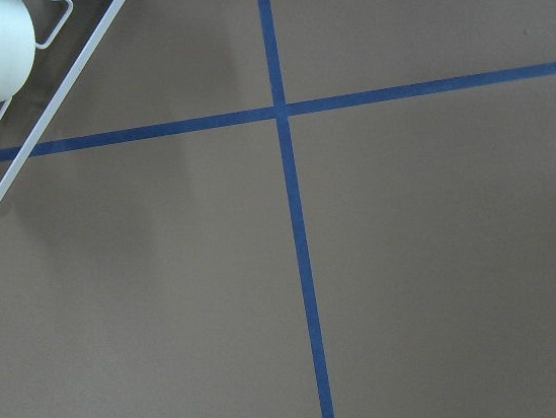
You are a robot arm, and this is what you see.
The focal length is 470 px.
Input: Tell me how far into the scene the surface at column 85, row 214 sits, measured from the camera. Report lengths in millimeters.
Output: 385 millimeters
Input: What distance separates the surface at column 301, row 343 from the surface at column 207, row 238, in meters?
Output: 0.116 meters
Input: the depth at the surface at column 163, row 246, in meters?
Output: 0.387 meters
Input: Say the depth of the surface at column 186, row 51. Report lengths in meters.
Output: 0.382 meters
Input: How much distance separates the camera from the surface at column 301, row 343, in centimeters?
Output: 39.0 centimeters
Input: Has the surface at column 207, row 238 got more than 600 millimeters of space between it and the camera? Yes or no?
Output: no
